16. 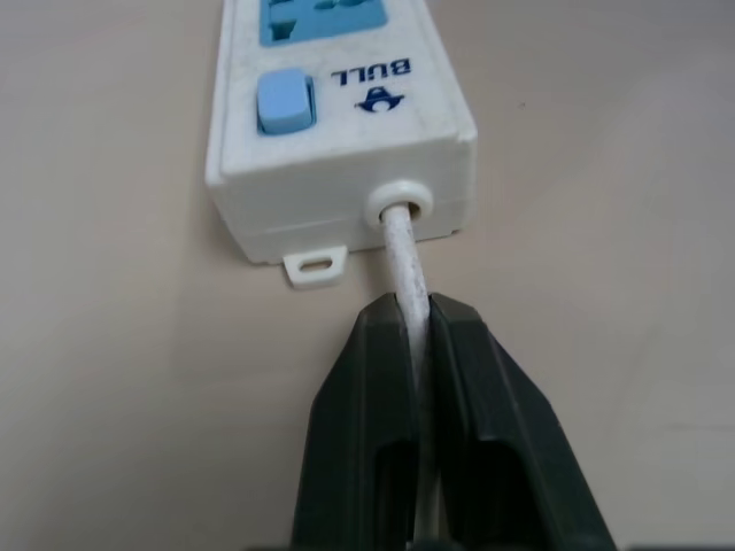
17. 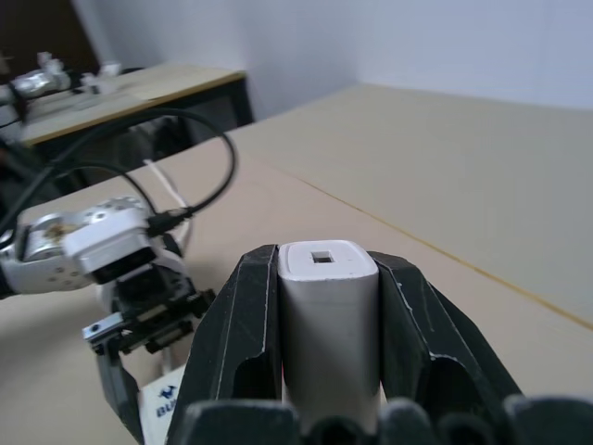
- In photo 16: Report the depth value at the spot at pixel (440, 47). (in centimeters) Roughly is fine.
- 11cm.
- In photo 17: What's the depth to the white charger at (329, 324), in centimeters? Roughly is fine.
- 7cm.
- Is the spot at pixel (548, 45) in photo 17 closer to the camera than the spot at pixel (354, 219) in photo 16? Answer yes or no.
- No.
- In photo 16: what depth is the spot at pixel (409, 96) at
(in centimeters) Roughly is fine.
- 10cm.
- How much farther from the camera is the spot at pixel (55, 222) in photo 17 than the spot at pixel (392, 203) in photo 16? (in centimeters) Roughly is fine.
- 21cm.
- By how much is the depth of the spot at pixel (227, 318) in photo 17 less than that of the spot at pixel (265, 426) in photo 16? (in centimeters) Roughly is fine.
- 3cm.
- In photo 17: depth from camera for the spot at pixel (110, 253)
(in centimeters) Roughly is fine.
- 22cm.
